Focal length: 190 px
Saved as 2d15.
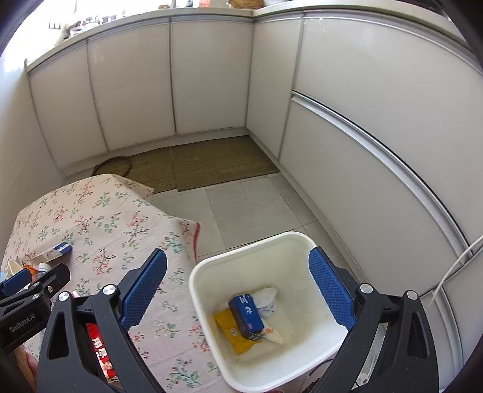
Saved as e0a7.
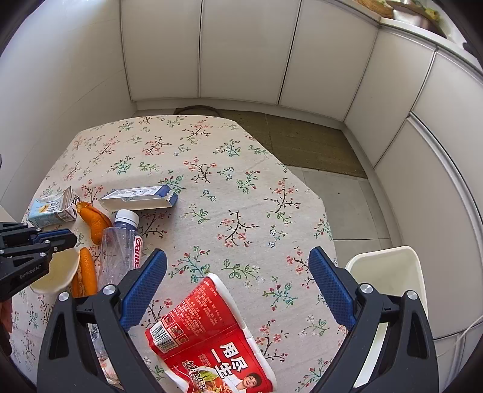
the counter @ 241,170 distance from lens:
31 cm.
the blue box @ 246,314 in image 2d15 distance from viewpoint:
39 cm.
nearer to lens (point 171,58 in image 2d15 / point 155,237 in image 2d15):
Point 155,237 in image 2d15.
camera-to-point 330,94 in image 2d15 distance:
42 cm.
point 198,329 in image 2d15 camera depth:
20 cm.
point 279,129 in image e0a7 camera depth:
86 cm.
